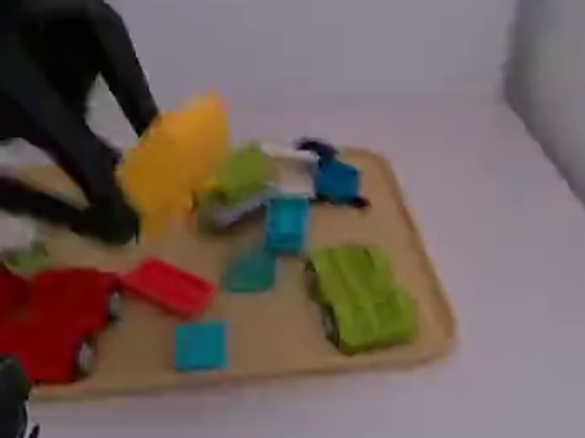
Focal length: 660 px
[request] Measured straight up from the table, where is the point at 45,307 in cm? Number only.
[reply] 2.7
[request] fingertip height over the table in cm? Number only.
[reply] 27.9
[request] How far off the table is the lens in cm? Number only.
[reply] 35.7
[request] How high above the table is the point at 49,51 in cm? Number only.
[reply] 25.5
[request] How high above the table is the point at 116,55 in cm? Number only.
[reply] 25.5
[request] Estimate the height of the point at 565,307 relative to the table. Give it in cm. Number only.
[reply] 0.0
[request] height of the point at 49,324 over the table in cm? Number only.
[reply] 2.7
